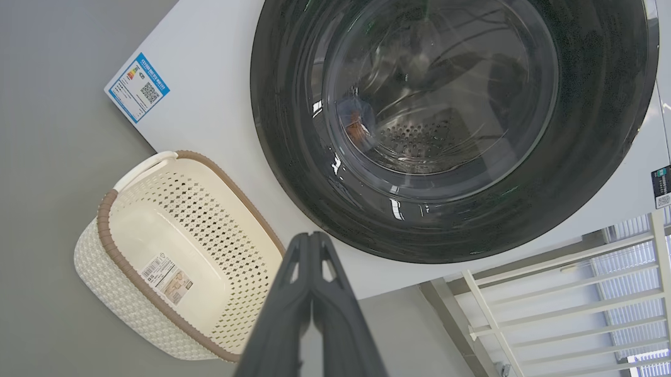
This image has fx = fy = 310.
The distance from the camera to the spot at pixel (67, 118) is 43 centimeters.
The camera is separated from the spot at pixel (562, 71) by 36 centimeters.
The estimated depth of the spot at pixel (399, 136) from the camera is 46 centimeters.
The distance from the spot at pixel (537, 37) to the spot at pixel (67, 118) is 64 centimeters.
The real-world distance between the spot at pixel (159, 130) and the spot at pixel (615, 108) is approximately 61 centimeters.
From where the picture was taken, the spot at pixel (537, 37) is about 36 centimeters away.
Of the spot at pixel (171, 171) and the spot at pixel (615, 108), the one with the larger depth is the spot at pixel (171, 171).
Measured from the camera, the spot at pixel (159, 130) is 49 centimeters away.
